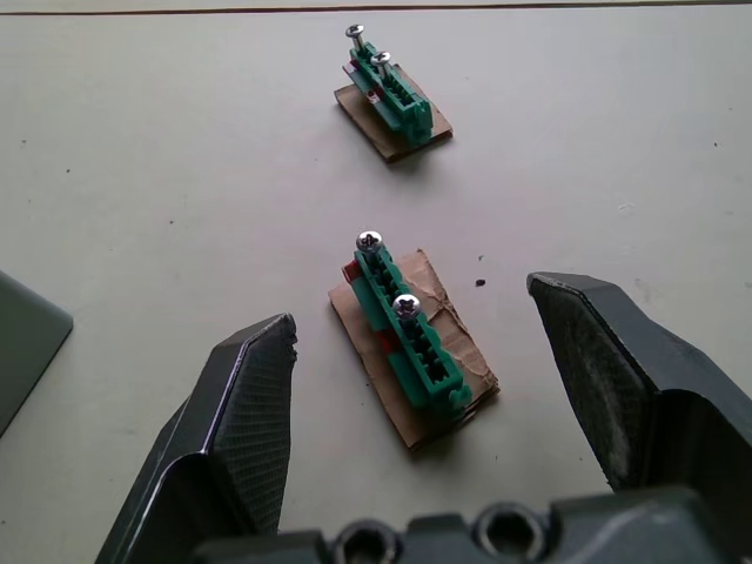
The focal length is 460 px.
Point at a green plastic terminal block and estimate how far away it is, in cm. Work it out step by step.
Location: (429, 375)
Opposite edges: (364, 253), (450, 415)
Size in the image = √((450 - 364)² + (415 - 253)²) = 183 px
Physical size ≈ 4.1 cm
Depth = focal length × physical size / size in the image = 460 × 4.1 / 183 = 10.3 cm
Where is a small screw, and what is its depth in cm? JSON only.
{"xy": [405, 306], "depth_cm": 10.1}
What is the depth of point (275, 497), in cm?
8.2
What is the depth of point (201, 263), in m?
0.136
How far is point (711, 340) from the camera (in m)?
0.108
